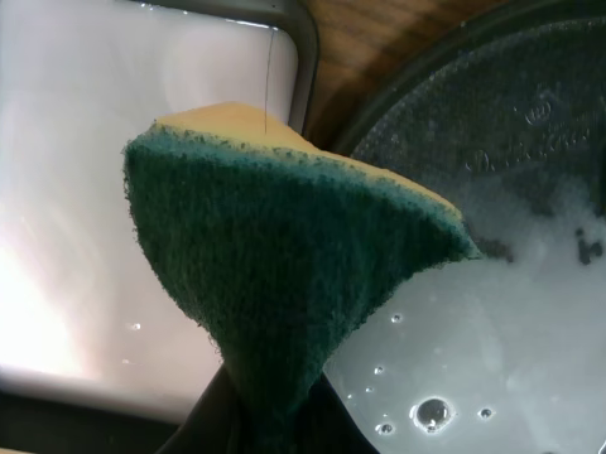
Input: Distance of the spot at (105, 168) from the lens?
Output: ~0.229 meters.
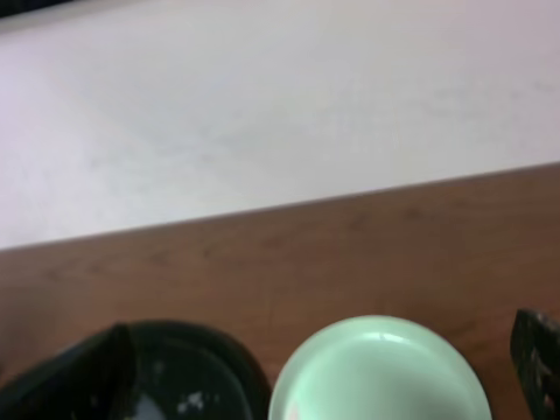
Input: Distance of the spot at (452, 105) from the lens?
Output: ~0.562 meters.
